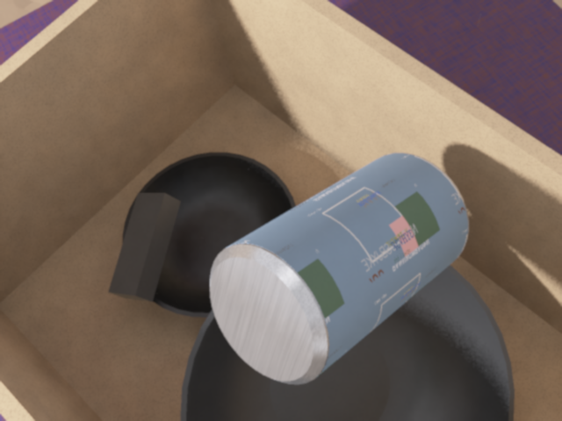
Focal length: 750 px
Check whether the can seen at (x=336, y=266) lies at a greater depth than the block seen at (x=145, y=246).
No.
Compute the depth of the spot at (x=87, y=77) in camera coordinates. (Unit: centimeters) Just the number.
45.8
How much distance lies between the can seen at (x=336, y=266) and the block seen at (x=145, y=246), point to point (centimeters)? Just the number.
21.0
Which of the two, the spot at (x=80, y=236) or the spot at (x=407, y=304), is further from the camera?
spot at (x=80, y=236)
